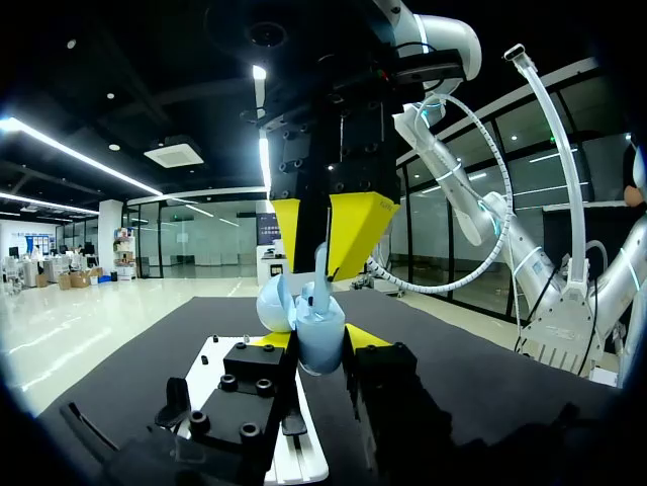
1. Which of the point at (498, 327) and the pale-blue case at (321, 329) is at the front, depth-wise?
pale-blue case at (321, 329)
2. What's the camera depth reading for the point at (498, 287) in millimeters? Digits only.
1833
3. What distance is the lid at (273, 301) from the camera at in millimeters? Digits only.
97
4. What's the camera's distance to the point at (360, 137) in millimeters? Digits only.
77
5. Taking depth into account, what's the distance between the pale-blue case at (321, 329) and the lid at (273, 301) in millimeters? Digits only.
27
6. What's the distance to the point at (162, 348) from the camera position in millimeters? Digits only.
279
